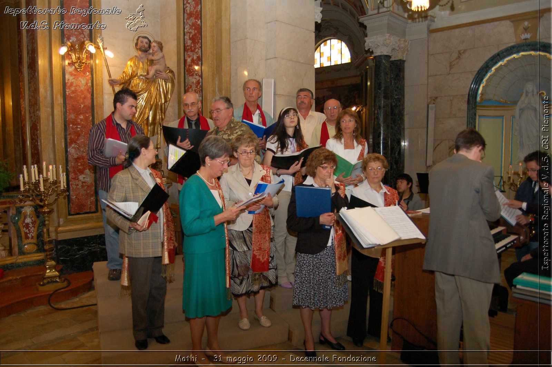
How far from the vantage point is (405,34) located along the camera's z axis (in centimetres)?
957

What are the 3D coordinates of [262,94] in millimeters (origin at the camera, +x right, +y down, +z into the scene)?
(-167, -1119, 4953)

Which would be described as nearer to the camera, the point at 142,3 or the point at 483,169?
the point at 483,169

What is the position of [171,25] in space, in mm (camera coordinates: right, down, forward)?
(-1675, -2548, 6355)

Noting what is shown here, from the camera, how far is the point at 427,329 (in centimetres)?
331

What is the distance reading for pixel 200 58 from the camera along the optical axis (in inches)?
224

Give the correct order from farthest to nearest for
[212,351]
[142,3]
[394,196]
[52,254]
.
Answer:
[142,3], [52,254], [394,196], [212,351]

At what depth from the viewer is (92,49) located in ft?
18.6

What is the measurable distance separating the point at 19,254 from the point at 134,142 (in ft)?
11.4

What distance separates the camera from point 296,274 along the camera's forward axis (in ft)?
10.6

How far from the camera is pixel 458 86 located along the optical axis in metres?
8.99

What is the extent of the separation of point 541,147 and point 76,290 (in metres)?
5.15

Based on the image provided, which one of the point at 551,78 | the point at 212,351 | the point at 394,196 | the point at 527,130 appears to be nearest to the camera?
the point at 551,78

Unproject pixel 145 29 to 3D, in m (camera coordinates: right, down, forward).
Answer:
(-2.13, -2.53, 6.46)

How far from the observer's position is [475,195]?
2.70 meters

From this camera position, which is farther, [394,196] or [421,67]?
[421,67]

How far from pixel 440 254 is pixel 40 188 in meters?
4.49

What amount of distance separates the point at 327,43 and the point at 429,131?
6896 millimetres

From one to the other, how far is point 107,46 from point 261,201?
453 cm

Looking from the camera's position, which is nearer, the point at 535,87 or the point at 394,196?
the point at 394,196

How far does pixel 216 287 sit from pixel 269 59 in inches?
134

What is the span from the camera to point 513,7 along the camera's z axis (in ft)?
27.0

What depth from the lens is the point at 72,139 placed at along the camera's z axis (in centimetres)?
568
